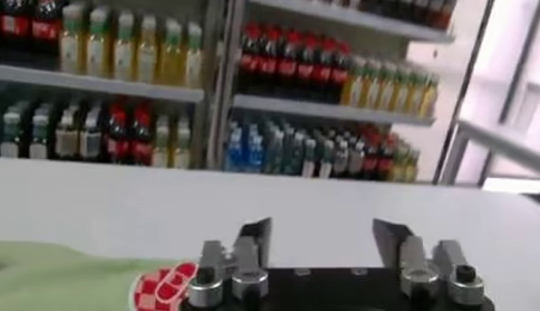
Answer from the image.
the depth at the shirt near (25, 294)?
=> 309 millimeters
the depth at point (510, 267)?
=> 491 millimeters
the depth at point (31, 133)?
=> 1287 millimeters
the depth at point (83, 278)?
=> 330 millimeters
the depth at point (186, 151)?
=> 1392 millimeters
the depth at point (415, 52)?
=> 1793 millimeters
